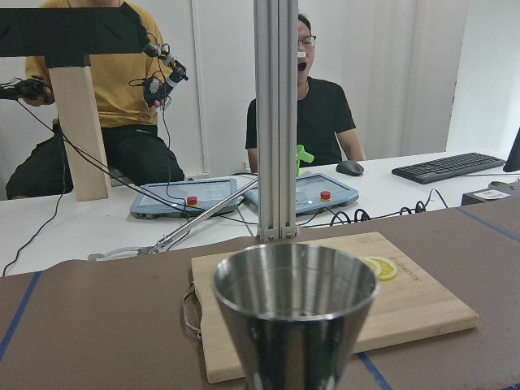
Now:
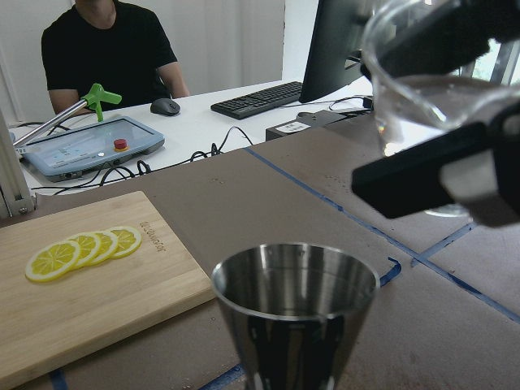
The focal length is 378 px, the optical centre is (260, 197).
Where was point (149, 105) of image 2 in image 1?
[335, 165]
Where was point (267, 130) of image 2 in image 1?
[465, 195]
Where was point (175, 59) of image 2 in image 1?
[354, 126]
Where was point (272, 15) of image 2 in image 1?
[441, 90]
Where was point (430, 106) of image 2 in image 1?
out of view
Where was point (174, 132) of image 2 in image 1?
[363, 190]
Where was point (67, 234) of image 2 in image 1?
hidden
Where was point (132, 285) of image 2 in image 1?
[404, 302]
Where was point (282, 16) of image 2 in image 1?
[452, 91]
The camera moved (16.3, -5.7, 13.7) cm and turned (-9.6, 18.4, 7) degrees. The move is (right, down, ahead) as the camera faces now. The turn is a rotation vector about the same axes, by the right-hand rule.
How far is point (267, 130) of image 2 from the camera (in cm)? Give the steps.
In image 1: (465, 195)
Lens distortion: small
Corrected for the turn = (465, 195) rotated by (9.6, -18.4, -7) degrees = (324, 118)
Parallax in x = 324 - 267 = 57 px
Pixels from centre = 324 - 260 = 64 px
Depth = (focal length × move right - pixels from centre × move ahead) / parallax = (378 × 16.3 - 64 × 13.7) / 57 = (6161.4 - 876.8) / 57 = 5284.6 / 57 = 92.7 cm
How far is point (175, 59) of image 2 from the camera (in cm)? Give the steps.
In image 1: (354, 126)
Lens distortion: small
Corrected for the turn = (354, 126) rotated by (9.6, -18.4, -7) degrees = (219, 56)
Parallax in x = 219 - 175 = 44 px
Pixels from centre = 219 - 260 = -41 px
Depth = (focal length × move right - pixels from centre × move ahead) / parallax = (378 × 16.3 - (-41) × 13.7) / 44 = (6161.4 - (-561.7)) / 44 = 6723.1 / 44 = 152.8 cm
